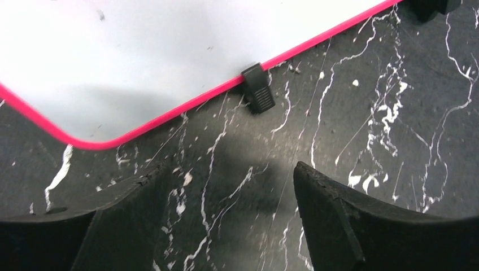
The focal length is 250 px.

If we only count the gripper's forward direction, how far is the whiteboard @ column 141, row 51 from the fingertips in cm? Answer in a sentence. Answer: That'd be 3.0 centimeters.
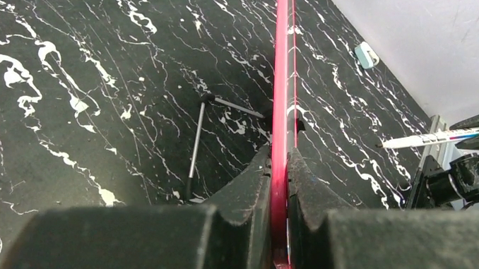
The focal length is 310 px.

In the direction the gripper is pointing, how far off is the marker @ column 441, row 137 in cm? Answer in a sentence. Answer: The marker @ column 441, row 137 is 7.7 centimeters ahead.
